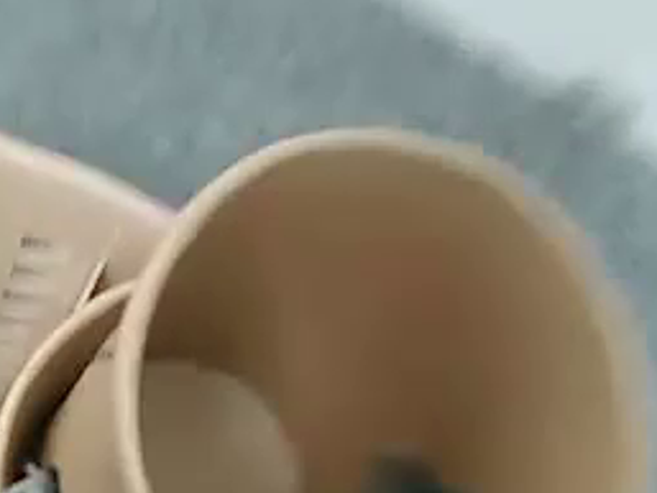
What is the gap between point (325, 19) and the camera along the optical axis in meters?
0.391

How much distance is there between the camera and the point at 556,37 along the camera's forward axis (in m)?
0.420

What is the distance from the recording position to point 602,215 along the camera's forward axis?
0.404m

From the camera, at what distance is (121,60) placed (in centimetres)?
36.2

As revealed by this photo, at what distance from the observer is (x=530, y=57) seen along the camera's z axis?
1.371 feet

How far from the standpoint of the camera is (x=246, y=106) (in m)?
0.372

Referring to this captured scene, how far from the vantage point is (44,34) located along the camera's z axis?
0.356 metres

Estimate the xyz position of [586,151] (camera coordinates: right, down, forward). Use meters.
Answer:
(0.086, -0.031, 0.409)

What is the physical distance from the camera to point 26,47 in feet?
1.157

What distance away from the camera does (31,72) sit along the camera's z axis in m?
0.351
